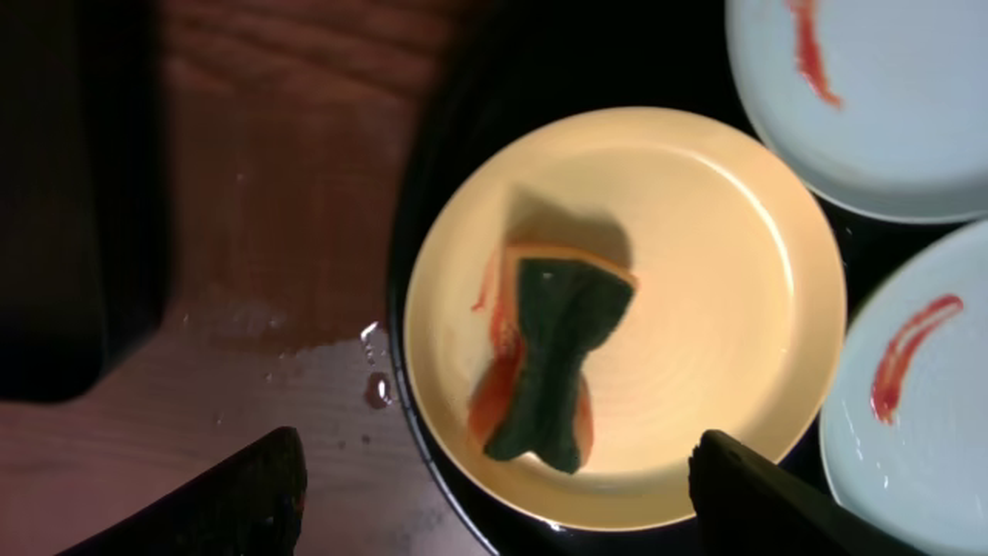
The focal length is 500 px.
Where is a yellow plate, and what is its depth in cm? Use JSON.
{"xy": [646, 186], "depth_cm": 21.3}
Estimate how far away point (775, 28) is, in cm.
18.8
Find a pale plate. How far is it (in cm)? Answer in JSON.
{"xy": [906, 465], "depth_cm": 24.0}
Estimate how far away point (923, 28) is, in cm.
19.2
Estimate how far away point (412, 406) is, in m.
0.21
